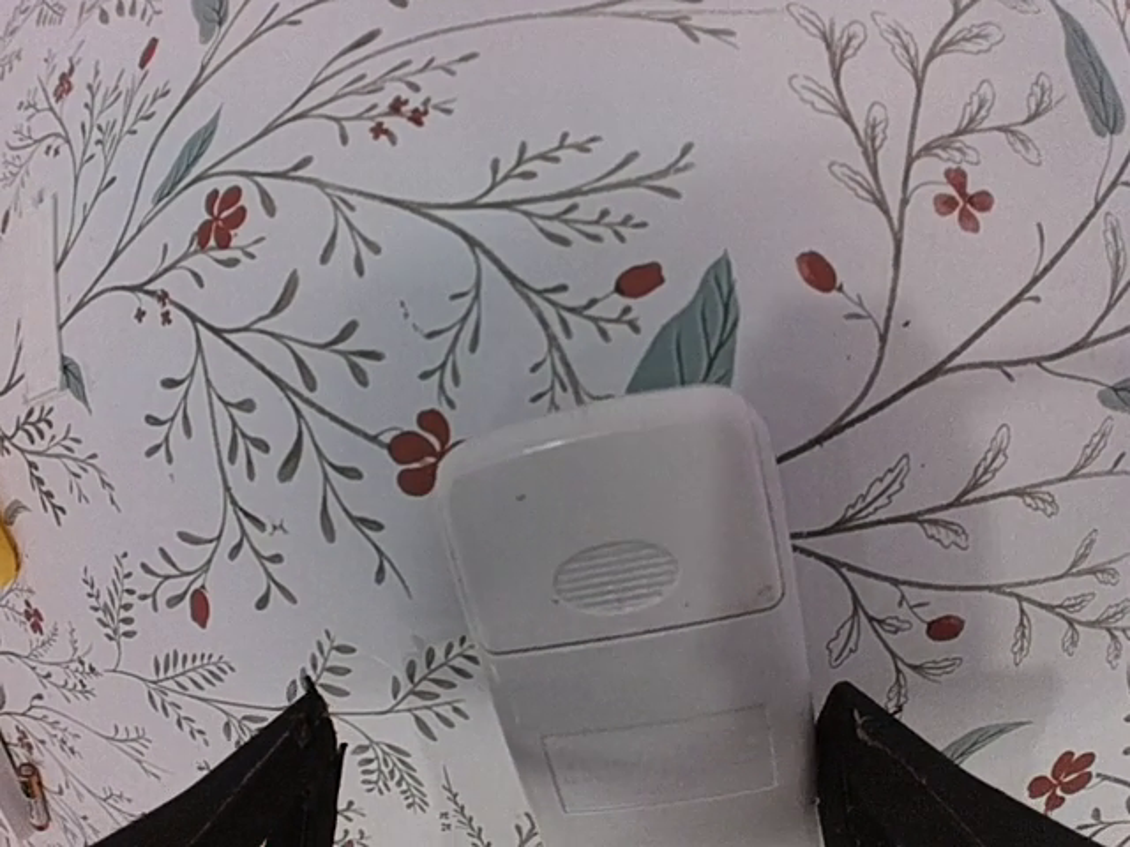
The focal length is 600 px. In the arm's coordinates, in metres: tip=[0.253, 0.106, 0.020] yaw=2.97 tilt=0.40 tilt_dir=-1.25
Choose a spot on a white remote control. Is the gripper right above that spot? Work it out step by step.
White remote control: pixel (618, 600)
Spot straight below the gripper: (575, 728)
Offset right in the image ≈ 0.007 m
Offset up in the image ≈ 0.028 m
Image right, in the arm's axes = (cos(yaw), sin(yaw)) = (cos(2.97), sin(2.97)) = (-0.985, 0.171)
Image up, in the arm's axes = (-sin(yaw), cos(yaw)) = (-0.171, -0.985)
Move = offset right × image right + offset up × image up = 0.007 × (-0.985, 0.171) + 0.028 × (-0.171, -0.985) = (-0.012, -0.026) m
Goal = tip + move = (0.253, 0.106) + (-0.012, -0.026) = (0.241, 0.080) m
Distance to move = √((-0.012)² + (-0.026)²) = 0.029 m
Lined up (within 0.02 m)? 0.029 ≥ 0.02, so no
